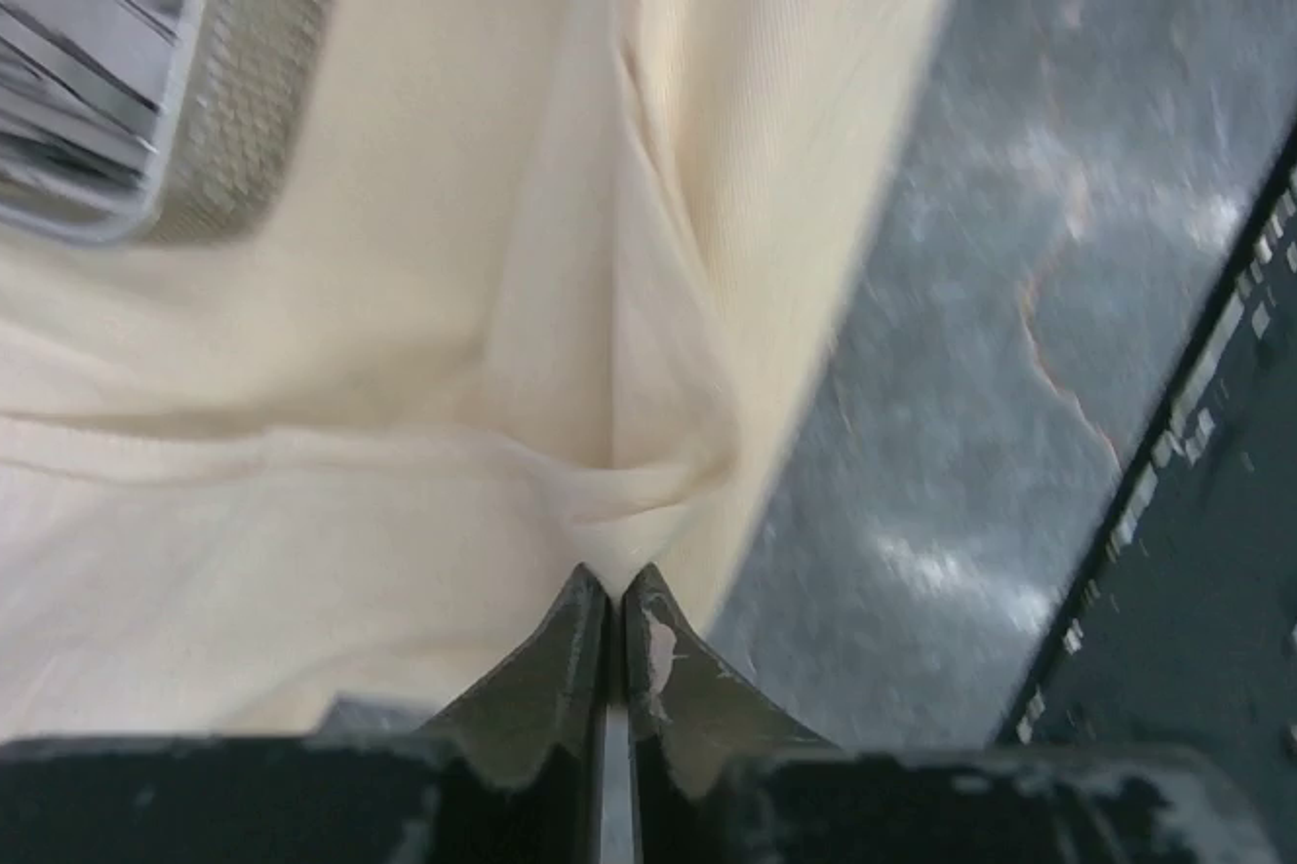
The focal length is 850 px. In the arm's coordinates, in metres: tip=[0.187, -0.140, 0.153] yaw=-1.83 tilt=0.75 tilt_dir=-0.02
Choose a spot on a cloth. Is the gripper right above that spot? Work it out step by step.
Cloth: at (207, 486)
Spot straight below the gripper: (710, 459)
Offset right in the image ≈ -0.192 m
Offset up in the image ≈ -0.015 m
Image right, in the arm's axes = (cos(yaw), sin(yaw)) = (cos(-1.83), sin(-1.83)) = (-0.256, -0.967)
Image up, in the arm's axes = (-sin(yaw), cos(yaw)) = (0.967, -0.256)
Move = offset right × image right + offset up × image up = -0.192 × (-0.256, -0.967) + (-0.015) × (0.967, -0.256) = (0.035, 0.190) m
Goal = tip + move = (0.187, -0.140) + (0.035, 0.190) = (0.222, 0.050) m
Distance to move = √(0.035² + 0.190²) = 0.193 m
Lined up (within 0.02 m)? 0.193 ≥ 0.02, so no
